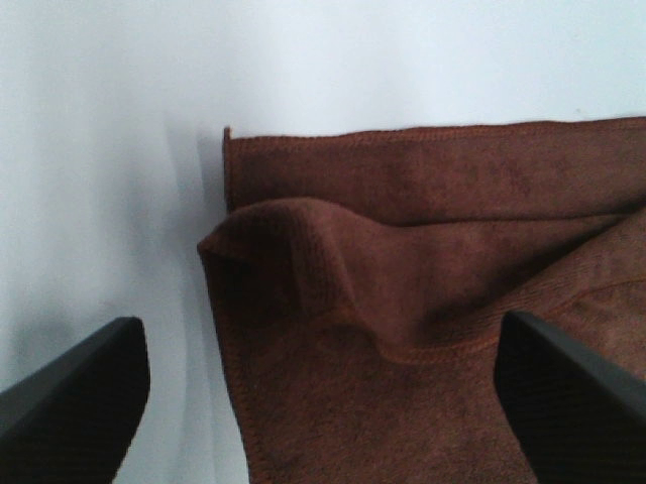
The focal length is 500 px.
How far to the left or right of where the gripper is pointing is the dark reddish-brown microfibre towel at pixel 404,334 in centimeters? right 3.1
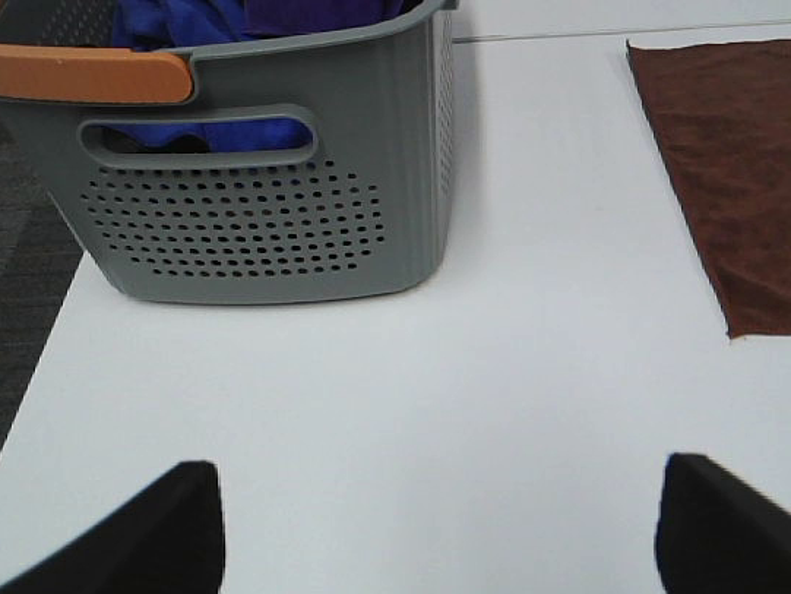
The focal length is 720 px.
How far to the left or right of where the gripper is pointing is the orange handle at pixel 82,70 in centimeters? left 16.0
